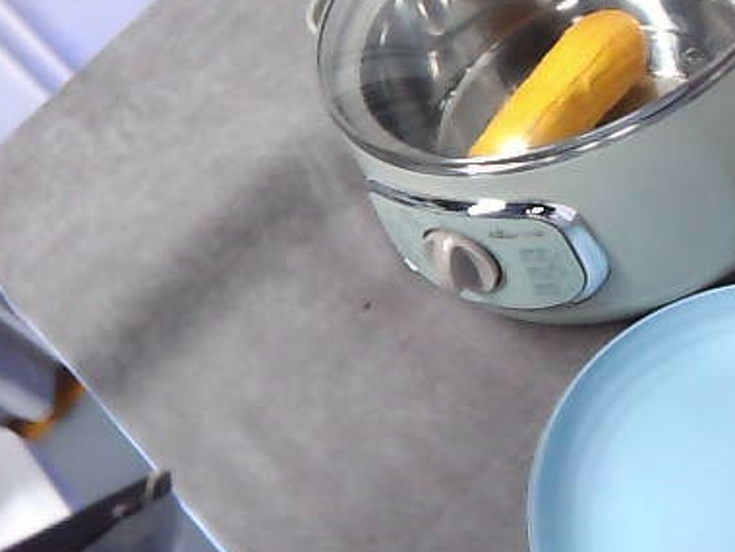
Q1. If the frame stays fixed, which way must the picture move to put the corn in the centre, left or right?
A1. Left

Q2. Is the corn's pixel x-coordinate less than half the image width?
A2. No

